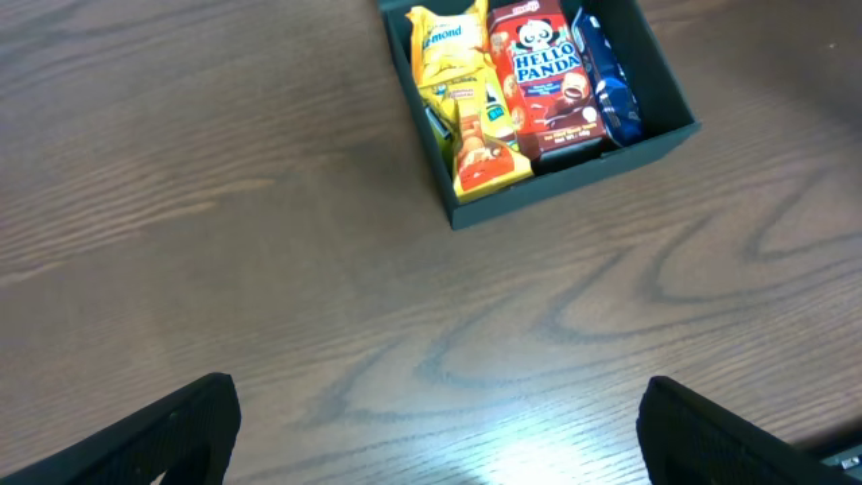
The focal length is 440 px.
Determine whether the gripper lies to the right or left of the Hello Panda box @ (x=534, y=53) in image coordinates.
left
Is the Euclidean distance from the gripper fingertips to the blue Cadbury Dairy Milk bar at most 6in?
no
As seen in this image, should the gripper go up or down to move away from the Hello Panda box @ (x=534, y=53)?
down
